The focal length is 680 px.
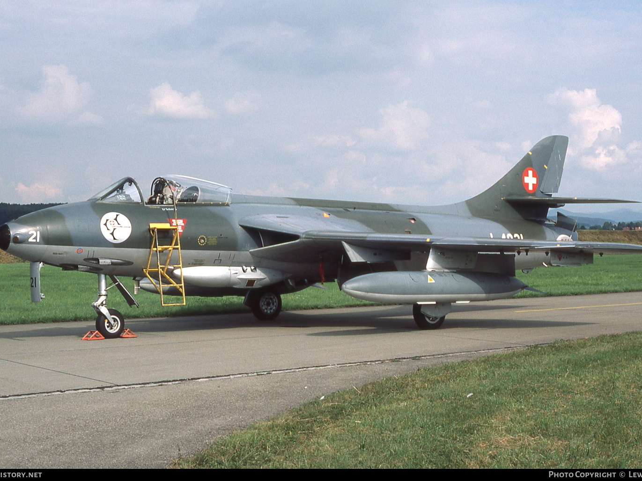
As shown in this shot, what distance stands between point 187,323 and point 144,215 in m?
3.37

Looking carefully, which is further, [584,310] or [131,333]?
[584,310]

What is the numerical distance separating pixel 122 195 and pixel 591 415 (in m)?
10.0

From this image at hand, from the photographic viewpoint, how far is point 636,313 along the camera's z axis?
16296 millimetres

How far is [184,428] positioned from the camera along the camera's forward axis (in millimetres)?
6074

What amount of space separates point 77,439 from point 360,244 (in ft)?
29.0

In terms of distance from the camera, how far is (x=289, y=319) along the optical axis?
16.5 metres

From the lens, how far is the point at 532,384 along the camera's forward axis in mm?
7203

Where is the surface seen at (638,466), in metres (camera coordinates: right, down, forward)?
(2.13, 1.52, 4.58)

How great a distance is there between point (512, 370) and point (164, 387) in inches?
162

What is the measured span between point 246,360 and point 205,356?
2.60ft

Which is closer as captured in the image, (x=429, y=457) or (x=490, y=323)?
(x=429, y=457)

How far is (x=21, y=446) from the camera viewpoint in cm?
552

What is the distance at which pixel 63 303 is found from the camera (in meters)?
19.2

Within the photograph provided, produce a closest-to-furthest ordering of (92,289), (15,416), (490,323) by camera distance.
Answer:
(15,416) → (490,323) → (92,289)

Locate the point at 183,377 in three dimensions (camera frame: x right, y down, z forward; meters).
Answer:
(-1.74, 1.73, 8.68)

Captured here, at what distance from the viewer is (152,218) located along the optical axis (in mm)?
13261

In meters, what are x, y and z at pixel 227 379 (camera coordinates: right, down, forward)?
(-1.16, 1.72, 8.52)

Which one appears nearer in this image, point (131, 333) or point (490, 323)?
point (131, 333)

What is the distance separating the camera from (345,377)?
27.9ft

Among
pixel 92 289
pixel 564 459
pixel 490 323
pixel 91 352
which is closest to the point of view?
pixel 564 459

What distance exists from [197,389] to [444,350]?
15.2ft

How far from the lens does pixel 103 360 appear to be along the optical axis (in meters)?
10.0
